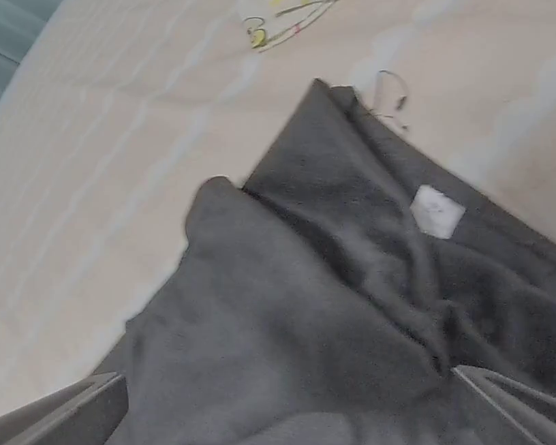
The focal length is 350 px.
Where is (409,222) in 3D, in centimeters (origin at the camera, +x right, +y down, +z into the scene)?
(5.2, 0.0, 13.3)

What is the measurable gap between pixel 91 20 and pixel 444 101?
0.62 m

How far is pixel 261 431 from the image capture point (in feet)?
0.45

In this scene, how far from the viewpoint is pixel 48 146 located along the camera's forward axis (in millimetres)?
436

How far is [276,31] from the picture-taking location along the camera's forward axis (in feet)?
0.70

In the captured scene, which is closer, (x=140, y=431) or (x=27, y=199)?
(x=140, y=431)

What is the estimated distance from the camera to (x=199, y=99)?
0.818 feet

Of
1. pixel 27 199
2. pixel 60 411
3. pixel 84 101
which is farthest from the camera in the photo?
pixel 27 199

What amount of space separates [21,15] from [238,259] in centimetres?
152.3

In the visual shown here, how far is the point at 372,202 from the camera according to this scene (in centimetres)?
14.5

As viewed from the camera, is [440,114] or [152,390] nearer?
[440,114]

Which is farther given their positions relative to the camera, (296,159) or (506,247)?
(296,159)

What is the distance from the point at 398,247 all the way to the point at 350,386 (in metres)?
0.06

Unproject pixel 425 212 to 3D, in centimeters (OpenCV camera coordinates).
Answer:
(6.1, -0.4, 14.1)

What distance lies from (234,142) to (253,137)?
0.050 ft

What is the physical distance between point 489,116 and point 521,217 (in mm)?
45

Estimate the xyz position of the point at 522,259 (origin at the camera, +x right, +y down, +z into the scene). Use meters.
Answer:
(0.087, 0.014, 0.110)

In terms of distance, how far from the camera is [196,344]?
16.5 centimetres

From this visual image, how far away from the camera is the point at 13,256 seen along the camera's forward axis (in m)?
0.41

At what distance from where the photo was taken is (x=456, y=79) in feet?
0.47

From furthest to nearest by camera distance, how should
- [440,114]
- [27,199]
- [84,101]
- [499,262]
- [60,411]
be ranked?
[27,199], [84,101], [440,114], [499,262], [60,411]

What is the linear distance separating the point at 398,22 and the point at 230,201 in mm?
133

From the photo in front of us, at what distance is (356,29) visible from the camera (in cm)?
18.4
